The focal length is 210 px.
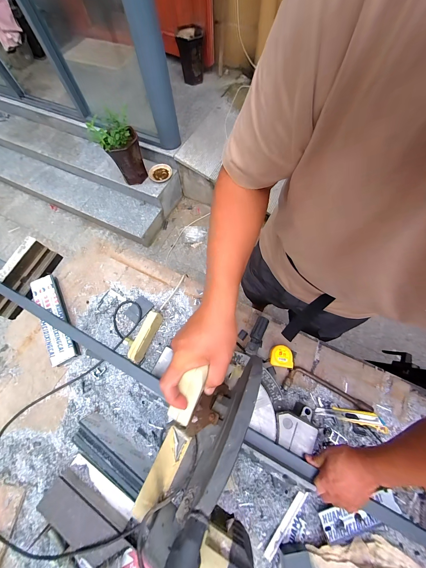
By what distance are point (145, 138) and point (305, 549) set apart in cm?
210.7

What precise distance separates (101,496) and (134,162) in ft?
5.557

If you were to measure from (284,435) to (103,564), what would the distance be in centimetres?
50.1

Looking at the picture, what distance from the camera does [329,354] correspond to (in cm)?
69.2

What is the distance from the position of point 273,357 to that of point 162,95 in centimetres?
169.3

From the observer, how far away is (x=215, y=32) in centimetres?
175.7

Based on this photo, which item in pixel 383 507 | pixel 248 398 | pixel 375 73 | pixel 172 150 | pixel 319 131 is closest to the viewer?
pixel 375 73

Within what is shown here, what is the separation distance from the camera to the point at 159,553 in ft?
1.072

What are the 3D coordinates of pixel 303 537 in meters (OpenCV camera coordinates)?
(0.227, 0.635, 0.529)

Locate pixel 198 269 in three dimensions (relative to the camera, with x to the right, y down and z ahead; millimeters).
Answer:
(-107, -113, 1596)

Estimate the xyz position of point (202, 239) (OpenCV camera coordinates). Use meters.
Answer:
(-0.084, -0.357, 1.677)

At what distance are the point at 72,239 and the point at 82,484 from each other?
1.674 meters

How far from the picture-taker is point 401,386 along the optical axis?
654mm

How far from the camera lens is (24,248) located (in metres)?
0.800

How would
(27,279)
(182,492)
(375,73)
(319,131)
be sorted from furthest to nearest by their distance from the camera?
1. (27,279)
2. (182,492)
3. (319,131)
4. (375,73)

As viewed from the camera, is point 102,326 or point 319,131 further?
point 102,326

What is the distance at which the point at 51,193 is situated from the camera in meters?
1.761

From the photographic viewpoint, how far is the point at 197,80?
194.2 centimetres

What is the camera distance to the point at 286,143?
0.741 ft

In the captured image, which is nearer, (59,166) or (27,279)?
(27,279)

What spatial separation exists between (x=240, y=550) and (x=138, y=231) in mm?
1572

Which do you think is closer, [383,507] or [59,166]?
[383,507]

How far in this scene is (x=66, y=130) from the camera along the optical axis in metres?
1.805
